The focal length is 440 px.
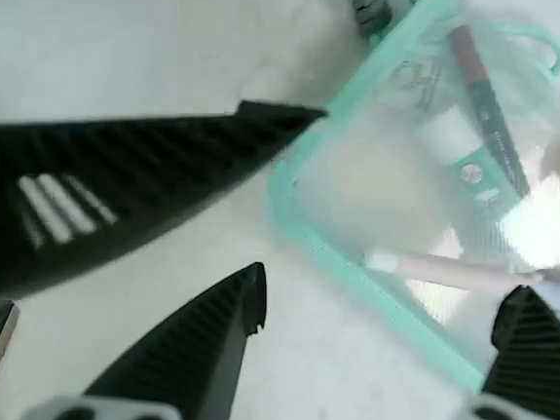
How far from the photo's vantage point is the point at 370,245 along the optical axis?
0.211 m

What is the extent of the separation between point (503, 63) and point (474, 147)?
40 millimetres

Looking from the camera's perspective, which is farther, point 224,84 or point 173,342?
point 224,84

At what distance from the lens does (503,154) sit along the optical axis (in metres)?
0.206

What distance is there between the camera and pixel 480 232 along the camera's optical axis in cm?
21.0

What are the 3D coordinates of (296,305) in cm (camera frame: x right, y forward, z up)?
(0.8, 21.4, -4.6)

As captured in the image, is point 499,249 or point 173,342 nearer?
point 173,342

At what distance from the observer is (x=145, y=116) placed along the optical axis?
7.94 inches

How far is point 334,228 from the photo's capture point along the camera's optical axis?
20.9 cm

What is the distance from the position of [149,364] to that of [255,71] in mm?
146

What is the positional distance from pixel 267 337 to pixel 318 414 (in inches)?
1.87

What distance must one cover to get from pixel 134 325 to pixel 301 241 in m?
0.090

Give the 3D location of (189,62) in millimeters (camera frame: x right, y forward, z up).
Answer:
(-41, 199, 66)

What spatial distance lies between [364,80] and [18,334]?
0.655ft

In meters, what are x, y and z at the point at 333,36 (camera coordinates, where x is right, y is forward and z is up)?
(0.024, 0.198, 0.079)

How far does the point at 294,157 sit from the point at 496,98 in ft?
0.324

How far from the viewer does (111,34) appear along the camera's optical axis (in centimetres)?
19.7

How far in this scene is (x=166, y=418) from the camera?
0.074 meters

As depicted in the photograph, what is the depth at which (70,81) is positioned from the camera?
0.199 m

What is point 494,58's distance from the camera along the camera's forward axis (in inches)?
7.85

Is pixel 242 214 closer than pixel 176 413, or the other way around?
pixel 176 413
